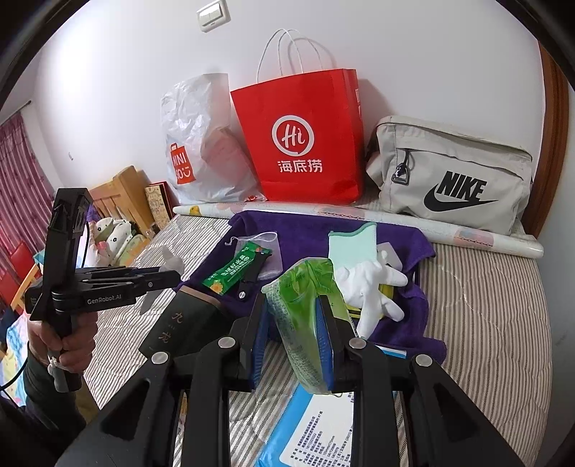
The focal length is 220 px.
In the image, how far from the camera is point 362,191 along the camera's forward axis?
1.463 ft

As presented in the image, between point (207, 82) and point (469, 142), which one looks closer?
point (469, 142)

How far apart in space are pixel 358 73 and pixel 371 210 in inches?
11.70

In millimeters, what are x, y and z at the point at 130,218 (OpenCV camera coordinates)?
(-940, -154, 1030)

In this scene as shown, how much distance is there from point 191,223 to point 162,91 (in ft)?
1.57

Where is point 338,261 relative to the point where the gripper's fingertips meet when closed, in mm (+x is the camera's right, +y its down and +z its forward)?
(58, -15, 147)

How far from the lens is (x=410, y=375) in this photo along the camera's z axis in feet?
0.19

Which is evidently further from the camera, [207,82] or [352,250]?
[207,82]

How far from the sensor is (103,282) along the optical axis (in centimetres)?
14.6

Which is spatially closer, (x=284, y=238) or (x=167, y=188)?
(x=284, y=238)

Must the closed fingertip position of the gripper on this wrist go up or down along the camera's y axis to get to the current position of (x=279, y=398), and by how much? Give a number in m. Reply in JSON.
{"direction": "down", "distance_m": 0.144}

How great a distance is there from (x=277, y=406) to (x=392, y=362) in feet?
0.68

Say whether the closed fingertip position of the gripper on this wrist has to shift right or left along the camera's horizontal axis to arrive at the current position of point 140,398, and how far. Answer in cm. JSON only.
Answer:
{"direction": "left", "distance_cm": 4.9}

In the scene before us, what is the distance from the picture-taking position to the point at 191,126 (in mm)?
399

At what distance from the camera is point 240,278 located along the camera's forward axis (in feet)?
1.14

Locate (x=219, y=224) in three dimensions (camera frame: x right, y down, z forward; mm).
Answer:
(-173, -47, 504)

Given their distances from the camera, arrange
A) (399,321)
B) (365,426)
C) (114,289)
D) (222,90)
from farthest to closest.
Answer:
(222,90), (399,321), (114,289), (365,426)

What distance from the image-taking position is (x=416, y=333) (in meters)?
0.20

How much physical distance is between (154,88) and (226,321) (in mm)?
773

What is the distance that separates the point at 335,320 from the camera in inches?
3.74

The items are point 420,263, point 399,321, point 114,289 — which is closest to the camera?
point 114,289

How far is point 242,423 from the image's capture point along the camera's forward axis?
193mm

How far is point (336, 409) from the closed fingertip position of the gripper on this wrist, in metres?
0.11

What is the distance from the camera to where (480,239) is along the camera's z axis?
0.903 ft

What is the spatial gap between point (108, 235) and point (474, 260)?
1.62 m

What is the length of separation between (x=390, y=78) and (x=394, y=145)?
16.4 centimetres

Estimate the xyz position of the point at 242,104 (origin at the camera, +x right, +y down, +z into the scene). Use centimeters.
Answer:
(-9.8, -27.9, 36.9)
